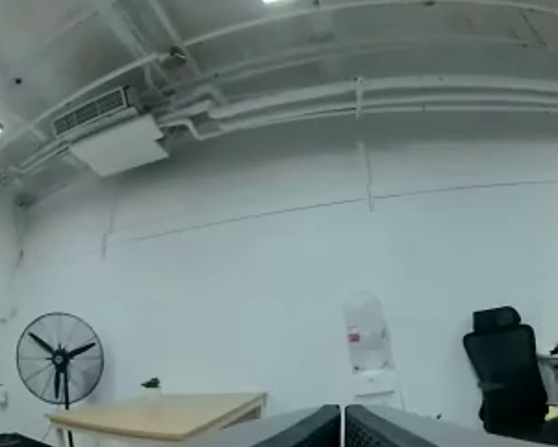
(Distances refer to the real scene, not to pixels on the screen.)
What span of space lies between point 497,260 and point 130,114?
10.176 feet

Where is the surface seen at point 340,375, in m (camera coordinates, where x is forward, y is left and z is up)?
(1.672, -0.386, -1.019)

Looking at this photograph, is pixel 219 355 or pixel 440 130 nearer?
pixel 219 355

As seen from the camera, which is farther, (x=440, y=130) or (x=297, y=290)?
(x=440, y=130)

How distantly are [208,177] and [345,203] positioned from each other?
4.281ft

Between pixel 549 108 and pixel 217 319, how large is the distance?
329.8 cm

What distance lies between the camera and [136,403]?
1.56 meters

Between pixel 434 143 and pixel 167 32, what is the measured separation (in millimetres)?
2415

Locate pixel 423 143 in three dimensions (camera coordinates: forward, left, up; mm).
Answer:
(2234, -1223, 736)

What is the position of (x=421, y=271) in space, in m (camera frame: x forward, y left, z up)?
(1.800, -1.008, -0.327)

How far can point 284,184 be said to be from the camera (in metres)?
2.41

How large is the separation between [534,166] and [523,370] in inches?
70.80

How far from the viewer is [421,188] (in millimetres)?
2065

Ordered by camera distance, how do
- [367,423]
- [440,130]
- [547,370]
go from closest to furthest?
[367,423] < [547,370] < [440,130]

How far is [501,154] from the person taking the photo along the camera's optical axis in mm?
2002

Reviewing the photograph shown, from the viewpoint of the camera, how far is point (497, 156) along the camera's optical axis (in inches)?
78.82

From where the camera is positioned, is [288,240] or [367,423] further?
[288,240]

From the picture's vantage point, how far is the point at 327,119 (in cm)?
259.3

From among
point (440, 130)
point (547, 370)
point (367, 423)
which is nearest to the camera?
point (367, 423)

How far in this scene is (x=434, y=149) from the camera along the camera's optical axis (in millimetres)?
2184

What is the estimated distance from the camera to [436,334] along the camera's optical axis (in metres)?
1.59

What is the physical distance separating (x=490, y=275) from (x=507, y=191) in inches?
30.41

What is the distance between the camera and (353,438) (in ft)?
0.27
